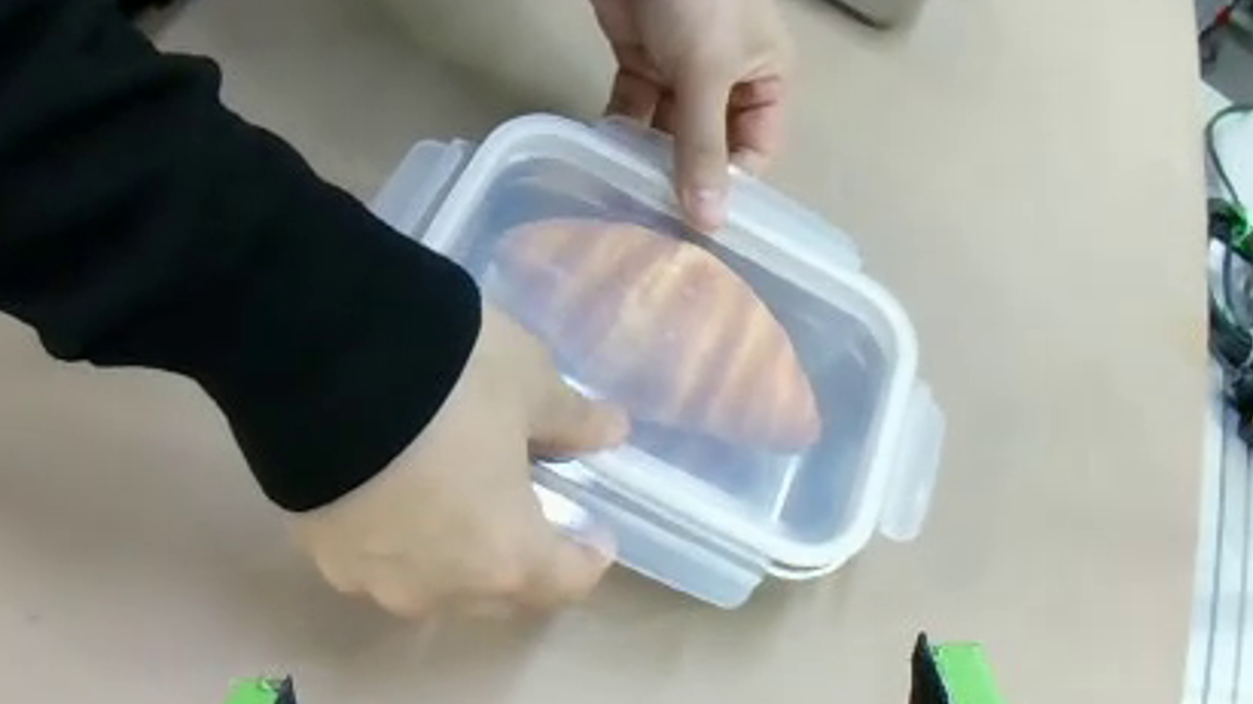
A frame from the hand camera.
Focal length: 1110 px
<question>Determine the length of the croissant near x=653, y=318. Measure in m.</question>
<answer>0.13 m</answer>
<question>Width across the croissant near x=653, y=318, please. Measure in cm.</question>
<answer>7 cm</answer>
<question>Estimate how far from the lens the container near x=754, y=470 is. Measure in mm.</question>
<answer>420 mm</answer>
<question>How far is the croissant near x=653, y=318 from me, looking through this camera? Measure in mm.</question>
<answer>421 mm</answer>
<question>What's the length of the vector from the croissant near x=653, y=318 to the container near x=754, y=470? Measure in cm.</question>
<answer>7 cm</answer>
